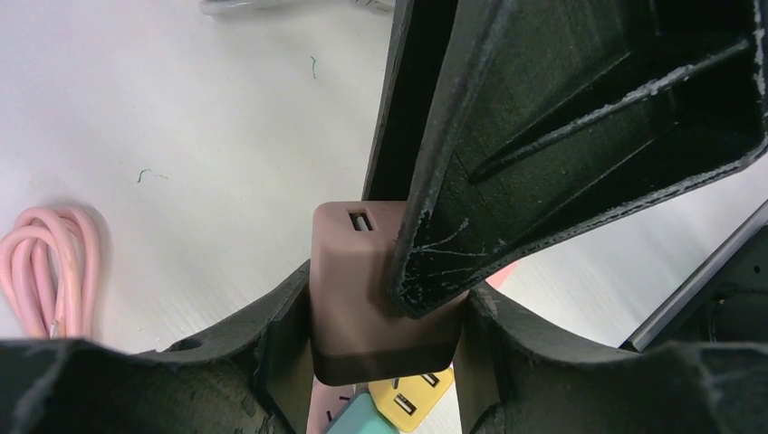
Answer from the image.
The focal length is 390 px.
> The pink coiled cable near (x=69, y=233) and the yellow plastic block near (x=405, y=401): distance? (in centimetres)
21.1
